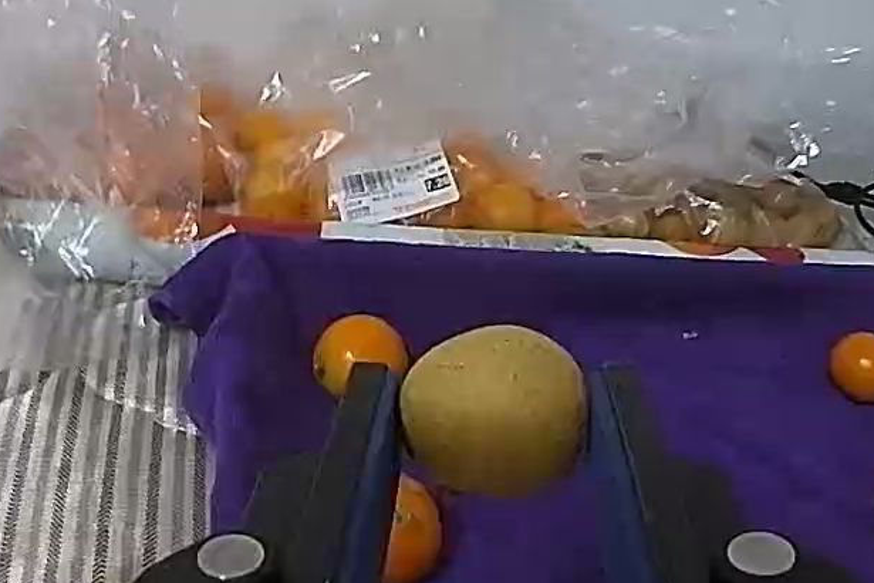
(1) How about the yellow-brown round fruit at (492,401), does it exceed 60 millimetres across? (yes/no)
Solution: no
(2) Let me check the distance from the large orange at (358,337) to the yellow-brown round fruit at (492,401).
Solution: 206 millimetres
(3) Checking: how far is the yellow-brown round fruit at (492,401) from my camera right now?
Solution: 109 millimetres
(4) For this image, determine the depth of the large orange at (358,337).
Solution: 307 millimetres
